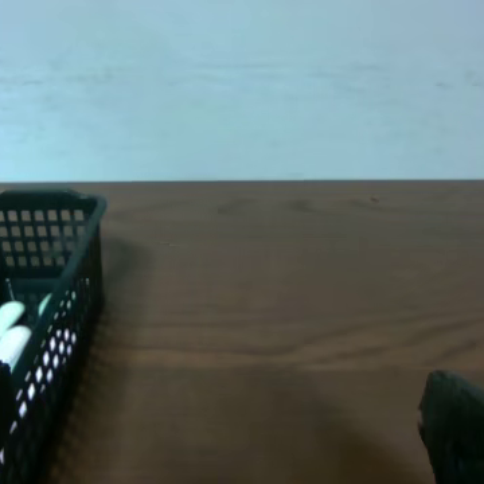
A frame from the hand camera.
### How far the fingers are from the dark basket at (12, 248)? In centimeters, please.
approx. 35.5 cm

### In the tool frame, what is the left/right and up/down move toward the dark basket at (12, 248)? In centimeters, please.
18.6 cm left, 10.0 cm down

